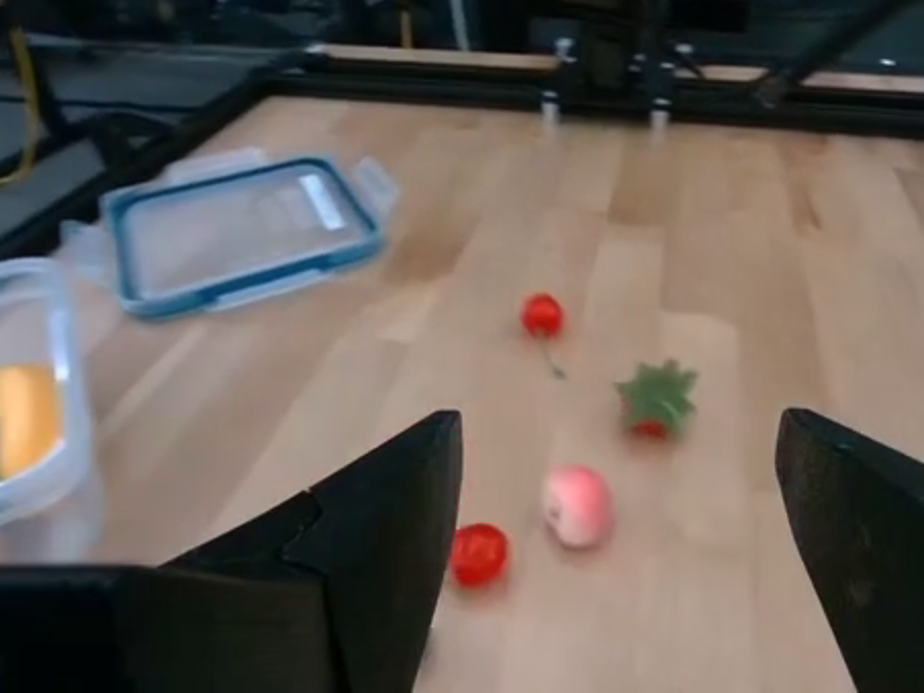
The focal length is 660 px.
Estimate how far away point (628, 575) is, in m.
0.28
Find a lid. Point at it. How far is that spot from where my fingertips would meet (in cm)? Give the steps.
Where the fingertips would meet: at (609, 448), depth ≈ 11.0 cm
Lid: at (225, 236), depth ≈ 47.5 cm
Forward = object depth − fingertip depth = 47.5 − 11.0 = 36.5 cm
Right of the fingertips ≈ -24.2 cm
Down from the fingertips ≈ -8.9 cm
Distance = √(forward² + right² + down²) = √(36.5² + (-24.2)² + (-8.9)²) = 44.7 cm
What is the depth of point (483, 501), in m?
0.30
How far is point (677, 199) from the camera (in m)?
0.53
